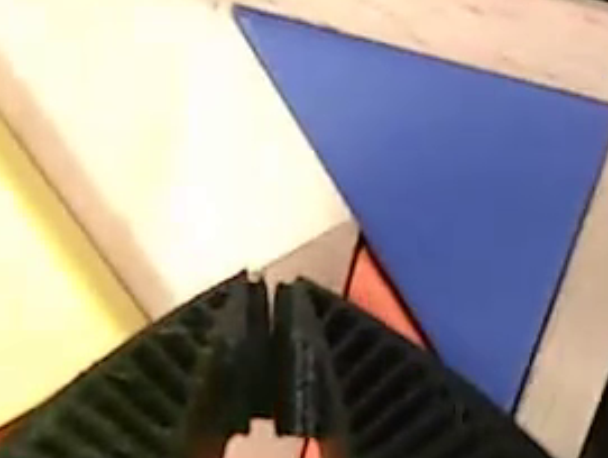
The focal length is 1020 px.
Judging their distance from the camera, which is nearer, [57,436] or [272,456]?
[57,436]

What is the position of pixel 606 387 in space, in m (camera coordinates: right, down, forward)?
(0.042, 0.022, 0.141)

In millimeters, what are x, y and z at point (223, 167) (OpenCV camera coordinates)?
(-11, -8, 133)

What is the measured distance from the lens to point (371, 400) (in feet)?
0.352

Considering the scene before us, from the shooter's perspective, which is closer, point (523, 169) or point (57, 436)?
point (57, 436)

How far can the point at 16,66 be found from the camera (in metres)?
0.130

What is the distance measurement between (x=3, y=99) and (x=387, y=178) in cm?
5.0

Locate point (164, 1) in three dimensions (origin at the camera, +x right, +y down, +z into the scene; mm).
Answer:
(-17, -28, 125)

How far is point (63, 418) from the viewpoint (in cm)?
10.3

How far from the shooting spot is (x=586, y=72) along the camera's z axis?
11.8 centimetres

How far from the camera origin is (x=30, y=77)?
130 millimetres

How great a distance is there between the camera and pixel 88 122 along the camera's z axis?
132mm

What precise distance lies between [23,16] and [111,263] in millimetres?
35

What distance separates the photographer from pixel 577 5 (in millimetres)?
116

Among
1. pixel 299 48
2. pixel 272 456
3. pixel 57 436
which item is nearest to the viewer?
pixel 57 436

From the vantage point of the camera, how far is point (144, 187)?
0.135 meters

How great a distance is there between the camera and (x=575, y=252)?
12.6 centimetres

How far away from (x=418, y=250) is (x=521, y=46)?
0.094 feet

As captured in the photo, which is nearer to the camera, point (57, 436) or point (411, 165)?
point (57, 436)

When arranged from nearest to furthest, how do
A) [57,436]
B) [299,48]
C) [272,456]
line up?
[57,436], [299,48], [272,456]

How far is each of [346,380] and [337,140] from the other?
31mm
